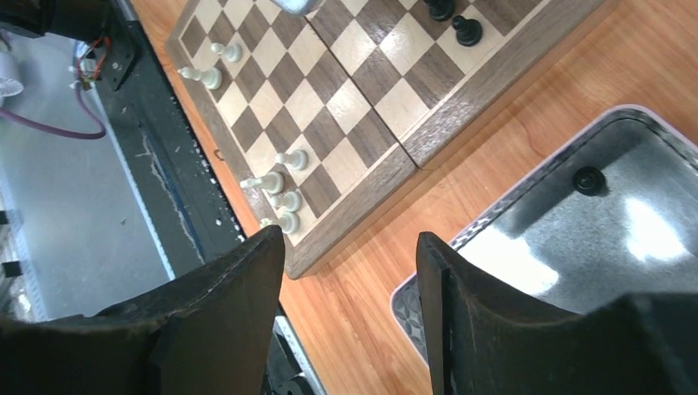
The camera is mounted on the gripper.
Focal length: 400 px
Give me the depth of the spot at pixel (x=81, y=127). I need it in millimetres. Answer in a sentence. In this image, the depth of the spot at pixel (x=81, y=127) is roughly 579 millimetres.
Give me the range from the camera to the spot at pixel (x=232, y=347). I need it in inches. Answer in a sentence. Seen from the camera, the spot at pixel (x=232, y=347) lies at a depth of 3.7 inches.
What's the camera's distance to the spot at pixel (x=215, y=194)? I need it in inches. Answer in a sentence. In camera coordinates, the spot at pixel (x=215, y=194) has a depth of 16.3 inches.
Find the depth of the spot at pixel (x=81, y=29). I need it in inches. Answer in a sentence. Seen from the camera, the spot at pixel (x=81, y=29) lies at a depth of 19.7 inches.
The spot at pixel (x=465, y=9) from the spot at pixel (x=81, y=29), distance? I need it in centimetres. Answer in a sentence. Measured point to point, the spot at pixel (x=465, y=9) and the spot at pixel (x=81, y=29) are 48.9 centimetres apart.
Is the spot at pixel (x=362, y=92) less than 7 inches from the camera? No.
